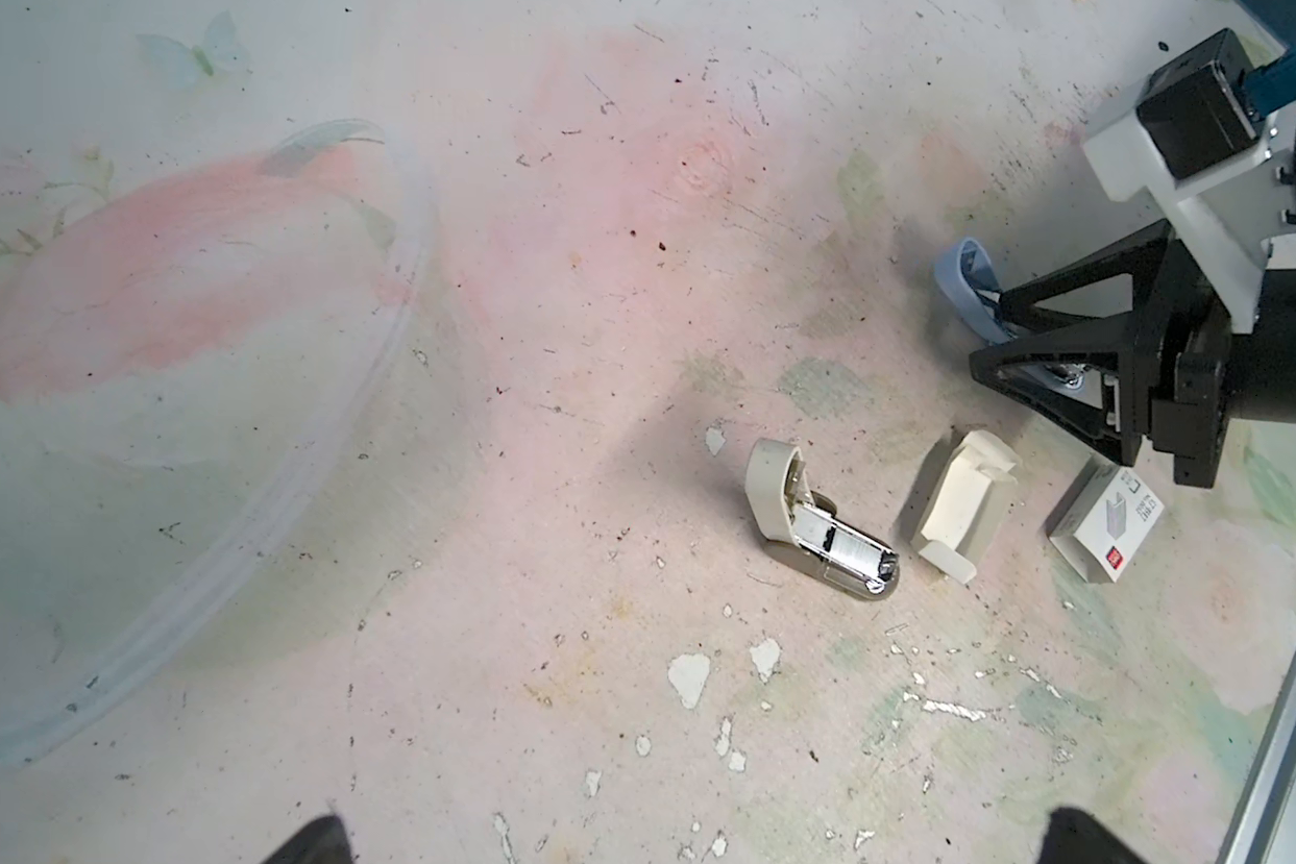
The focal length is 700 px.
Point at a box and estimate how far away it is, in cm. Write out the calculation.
Location: (1110, 517)
Endpoints: (1074, 567), (1137, 475)
Size in pixels = sqrt((1137 - 1074)^2 + (567 - 475)^2) = 112 px
True size: about 5.7 cm
Distance from the camera = focal length * true size / size in pixels = 700 * 5.7 / 112 = 35.6 cm
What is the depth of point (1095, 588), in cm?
36.0
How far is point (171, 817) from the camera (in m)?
0.245
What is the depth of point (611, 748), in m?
0.285
